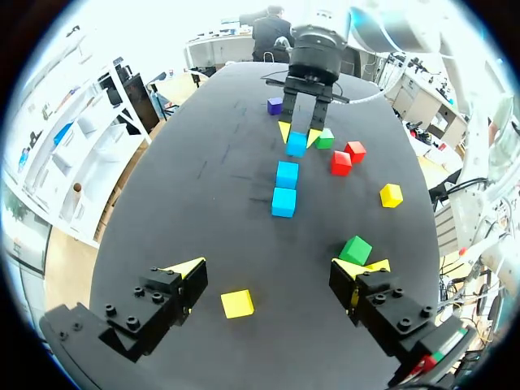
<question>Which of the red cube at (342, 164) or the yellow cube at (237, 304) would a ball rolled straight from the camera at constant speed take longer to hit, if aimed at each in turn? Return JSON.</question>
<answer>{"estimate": "the red cube"}</answer>
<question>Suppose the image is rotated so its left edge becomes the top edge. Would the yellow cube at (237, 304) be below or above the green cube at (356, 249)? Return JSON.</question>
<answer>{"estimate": "above"}</answer>
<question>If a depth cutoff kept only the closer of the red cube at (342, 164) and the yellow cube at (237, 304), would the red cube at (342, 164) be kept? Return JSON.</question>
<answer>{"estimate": "no"}</answer>
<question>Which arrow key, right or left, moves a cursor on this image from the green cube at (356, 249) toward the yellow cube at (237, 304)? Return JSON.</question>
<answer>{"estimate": "left"}</answer>
